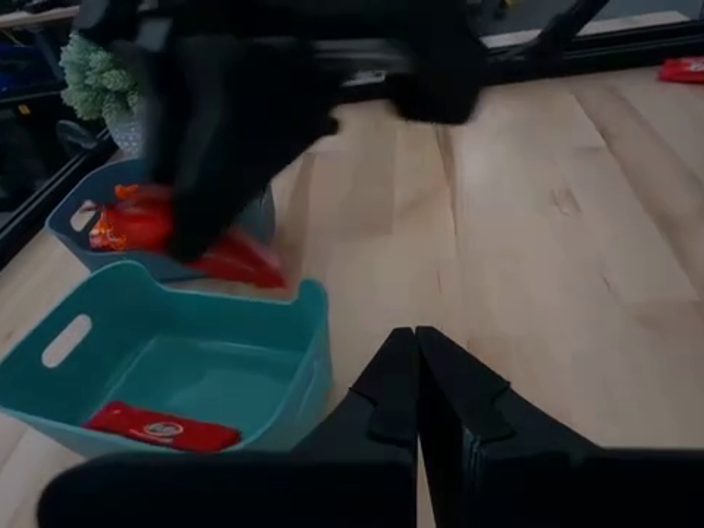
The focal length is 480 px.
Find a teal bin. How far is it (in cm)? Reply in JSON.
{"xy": [211, 358], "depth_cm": 29.0}
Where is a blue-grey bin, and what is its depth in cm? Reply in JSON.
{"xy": [123, 173], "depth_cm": 38.8}
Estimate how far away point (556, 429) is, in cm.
6.2
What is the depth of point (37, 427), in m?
0.211
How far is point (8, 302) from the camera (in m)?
0.369
